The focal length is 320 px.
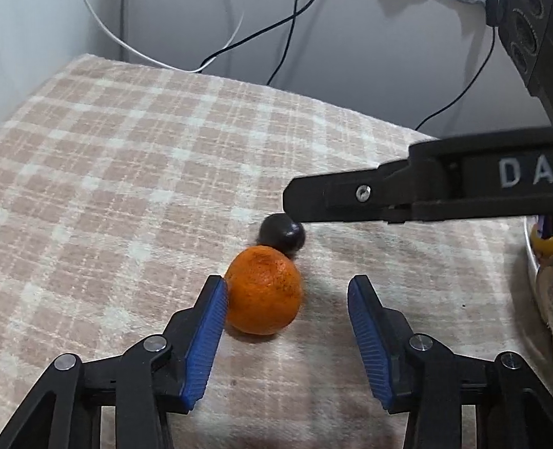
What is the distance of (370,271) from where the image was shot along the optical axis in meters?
0.18

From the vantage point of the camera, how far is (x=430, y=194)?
0.06 meters

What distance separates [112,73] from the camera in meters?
0.24

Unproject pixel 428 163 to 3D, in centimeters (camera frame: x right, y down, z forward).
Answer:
(3.4, -1.3, 6.3)

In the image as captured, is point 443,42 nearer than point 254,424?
No

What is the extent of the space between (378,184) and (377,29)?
372mm

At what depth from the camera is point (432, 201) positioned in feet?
0.21

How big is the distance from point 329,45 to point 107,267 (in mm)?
384

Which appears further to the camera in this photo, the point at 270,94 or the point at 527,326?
the point at 270,94

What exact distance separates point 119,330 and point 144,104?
0.576 feet

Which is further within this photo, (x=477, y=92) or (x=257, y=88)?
(x=477, y=92)

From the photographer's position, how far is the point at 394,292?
17.2 centimetres

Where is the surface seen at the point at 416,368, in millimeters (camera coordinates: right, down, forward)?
(36, 38, 70)

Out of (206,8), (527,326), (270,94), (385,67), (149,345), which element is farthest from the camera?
(385,67)

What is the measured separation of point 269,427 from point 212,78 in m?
0.27

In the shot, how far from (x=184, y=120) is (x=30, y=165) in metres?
0.12

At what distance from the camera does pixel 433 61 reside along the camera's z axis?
1.226 feet

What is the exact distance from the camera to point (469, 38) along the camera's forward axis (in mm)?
334

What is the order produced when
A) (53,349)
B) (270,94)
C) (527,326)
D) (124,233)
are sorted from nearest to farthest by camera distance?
(53,349), (124,233), (527,326), (270,94)

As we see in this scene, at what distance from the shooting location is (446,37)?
1.116 ft

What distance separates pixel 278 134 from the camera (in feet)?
0.77

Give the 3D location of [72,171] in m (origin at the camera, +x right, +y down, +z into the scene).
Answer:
(-0.128, -0.030, 0.165)
